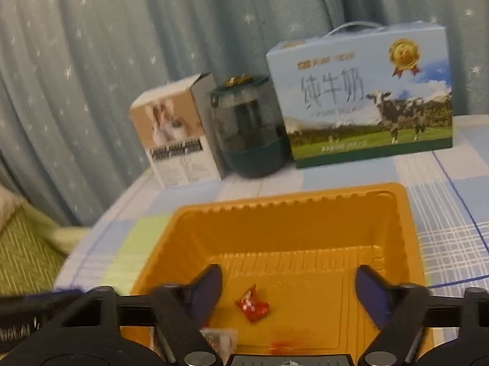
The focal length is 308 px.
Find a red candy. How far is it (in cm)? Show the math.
Pixel: (252, 304)
Endpoints: (243, 293), (262, 318)
Apparent span = sqrt((262 - 243)^2 + (318 - 293)^2) = 31 px
Physical span: about 3.1 cm
Depth = focal length * physical span / apparent span = 308 * 3.1 / 31 = 30.8 cm
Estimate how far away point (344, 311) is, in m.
0.276
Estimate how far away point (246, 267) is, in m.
0.354
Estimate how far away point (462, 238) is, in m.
0.308
